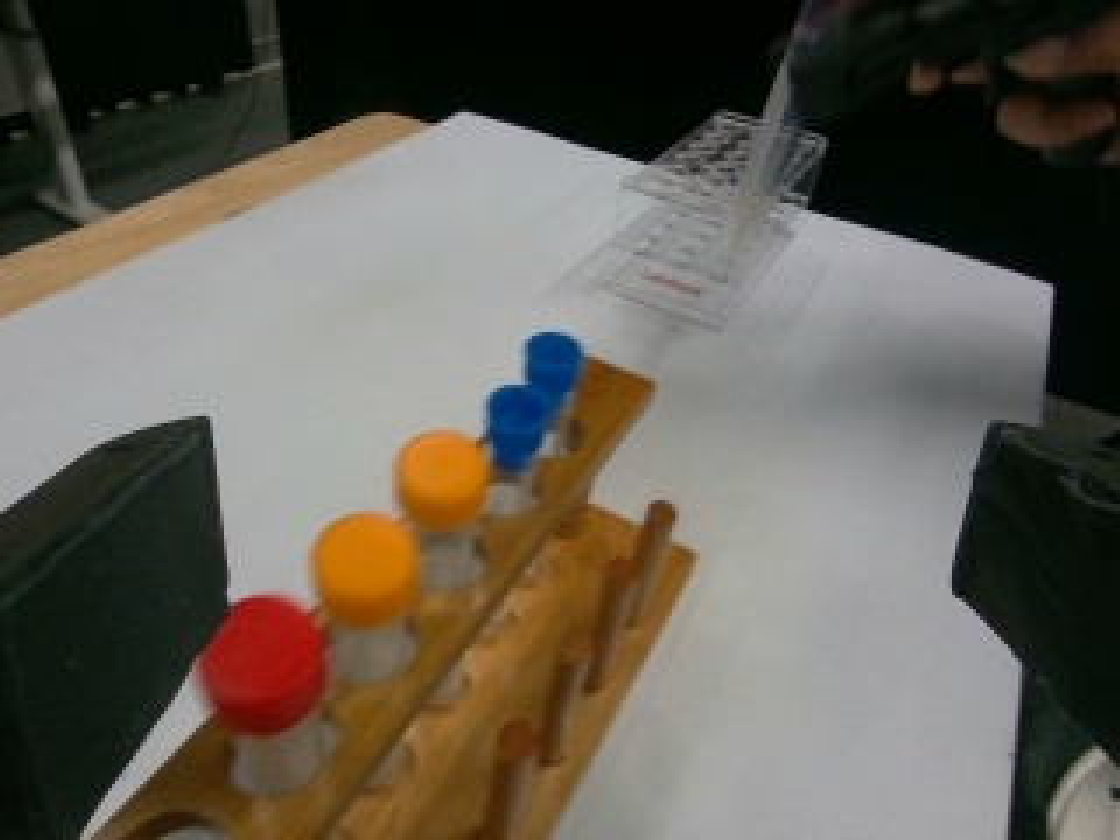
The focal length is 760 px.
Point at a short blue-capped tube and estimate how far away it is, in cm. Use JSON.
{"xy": [551, 351], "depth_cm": 21.1}
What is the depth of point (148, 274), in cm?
45.2
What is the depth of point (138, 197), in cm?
184.7
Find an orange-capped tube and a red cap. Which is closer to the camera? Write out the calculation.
Orange-capped tube: at (442, 474), depth ≈ 16.6 cm
Red cap: at (264, 659), depth ≈ 12.2 cm
Comparison: 12.2 < 16.6
Answer: red cap
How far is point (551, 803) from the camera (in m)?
0.22
